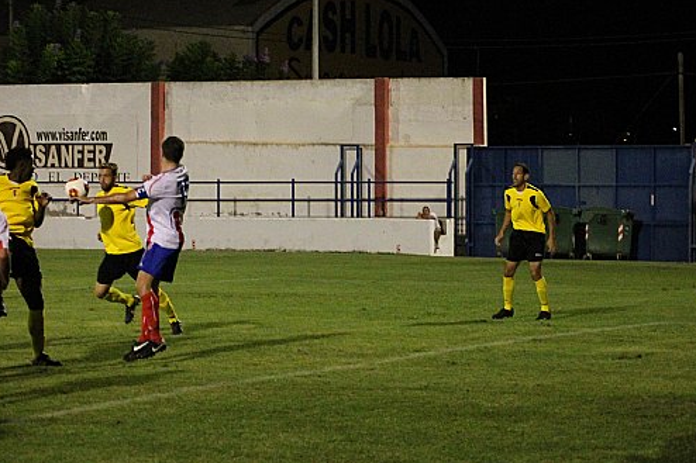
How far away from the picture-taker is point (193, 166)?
4544 cm

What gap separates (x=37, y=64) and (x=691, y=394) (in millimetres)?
45468

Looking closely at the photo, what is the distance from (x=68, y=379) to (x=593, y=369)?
4.58m

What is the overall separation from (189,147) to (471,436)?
35.3 metres

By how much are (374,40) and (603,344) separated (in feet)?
179

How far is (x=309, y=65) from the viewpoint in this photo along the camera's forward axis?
67614mm

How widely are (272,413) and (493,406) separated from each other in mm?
1677

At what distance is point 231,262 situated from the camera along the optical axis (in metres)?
35.5

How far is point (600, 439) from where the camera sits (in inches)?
429

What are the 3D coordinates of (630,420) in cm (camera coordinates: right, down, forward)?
(197, 132, 1177)

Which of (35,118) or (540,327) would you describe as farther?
(35,118)

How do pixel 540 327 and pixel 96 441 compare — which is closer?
pixel 96 441

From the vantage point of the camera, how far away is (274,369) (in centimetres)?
1499

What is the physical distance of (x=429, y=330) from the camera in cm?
1900

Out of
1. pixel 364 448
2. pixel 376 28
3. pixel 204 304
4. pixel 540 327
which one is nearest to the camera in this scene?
pixel 364 448

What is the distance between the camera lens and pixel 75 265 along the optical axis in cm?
3390

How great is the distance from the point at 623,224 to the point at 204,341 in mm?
22970

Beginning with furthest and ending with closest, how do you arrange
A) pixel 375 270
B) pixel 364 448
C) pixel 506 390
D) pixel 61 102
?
pixel 61 102 → pixel 375 270 → pixel 506 390 → pixel 364 448

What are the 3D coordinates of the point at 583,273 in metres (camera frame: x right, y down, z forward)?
(4.48, 0.80, 32.07)

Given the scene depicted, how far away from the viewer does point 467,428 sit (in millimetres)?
11394

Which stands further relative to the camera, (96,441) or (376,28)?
(376,28)

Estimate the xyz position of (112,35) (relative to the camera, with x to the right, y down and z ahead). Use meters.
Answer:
(-7.80, -6.47, 55.92)

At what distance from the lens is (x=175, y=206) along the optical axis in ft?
51.8
